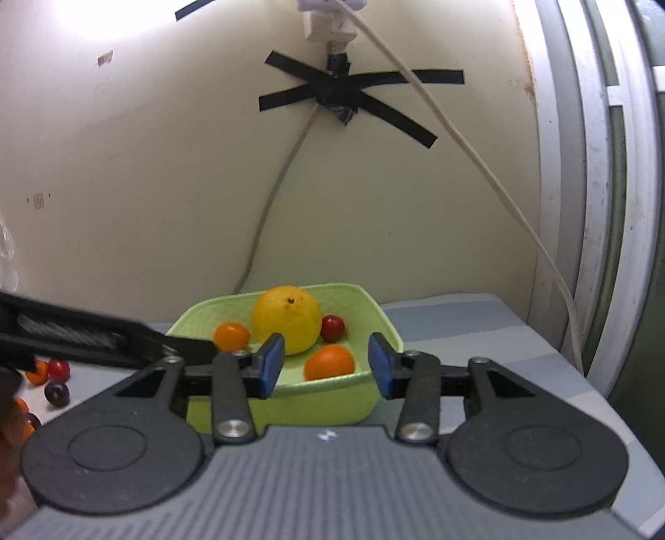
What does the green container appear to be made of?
It appears to be made of plastic.
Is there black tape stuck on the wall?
Yes, strips of black tape are stuck on the wall.
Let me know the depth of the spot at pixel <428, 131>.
30.9 centimetres.
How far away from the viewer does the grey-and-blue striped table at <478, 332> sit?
27.3 centimetres.
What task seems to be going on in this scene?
A gripper seems to be being used to move small fruit-like items into or out of a container.
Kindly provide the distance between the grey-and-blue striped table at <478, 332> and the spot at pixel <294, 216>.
About 23.3 centimetres apart.
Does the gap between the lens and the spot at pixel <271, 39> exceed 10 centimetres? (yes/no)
yes
